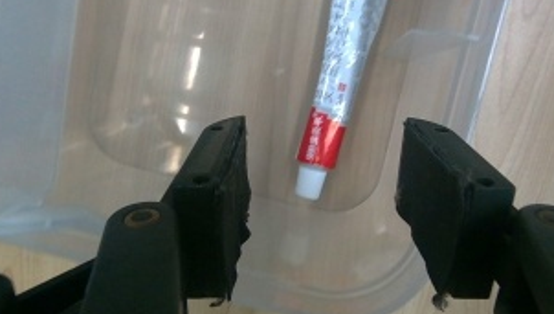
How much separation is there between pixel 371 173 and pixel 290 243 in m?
0.06

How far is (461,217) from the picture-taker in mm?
74

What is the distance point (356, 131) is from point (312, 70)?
4.2 cm

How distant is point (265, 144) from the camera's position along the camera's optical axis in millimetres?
232

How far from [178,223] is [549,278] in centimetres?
6.2

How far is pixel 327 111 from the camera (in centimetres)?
21.4

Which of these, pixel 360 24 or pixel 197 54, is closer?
pixel 360 24

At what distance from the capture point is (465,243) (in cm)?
7.6

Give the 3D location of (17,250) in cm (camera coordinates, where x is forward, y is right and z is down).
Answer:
(26.8, -17.2, 6.2)

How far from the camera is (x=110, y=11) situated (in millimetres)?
229

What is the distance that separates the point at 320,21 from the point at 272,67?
0.119 ft

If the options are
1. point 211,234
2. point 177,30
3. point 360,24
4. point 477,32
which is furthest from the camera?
point 177,30

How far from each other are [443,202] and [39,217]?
11.7 centimetres

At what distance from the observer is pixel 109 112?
0.24 meters

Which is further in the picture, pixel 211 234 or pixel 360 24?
pixel 360 24

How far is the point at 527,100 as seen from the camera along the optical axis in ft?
0.68

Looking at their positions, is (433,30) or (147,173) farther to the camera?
(147,173)

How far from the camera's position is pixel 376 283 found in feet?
0.78

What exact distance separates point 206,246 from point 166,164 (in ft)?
0.57

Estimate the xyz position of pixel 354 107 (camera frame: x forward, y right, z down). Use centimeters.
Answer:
(22.1, 4.4, -2.8)

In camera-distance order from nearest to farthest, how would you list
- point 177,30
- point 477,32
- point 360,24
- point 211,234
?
point 211,234 → point 477,32 → point 360,24 → point 177,30

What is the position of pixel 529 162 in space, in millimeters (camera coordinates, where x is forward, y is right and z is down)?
(213, 138, 3)

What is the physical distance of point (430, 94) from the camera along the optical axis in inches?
8.42
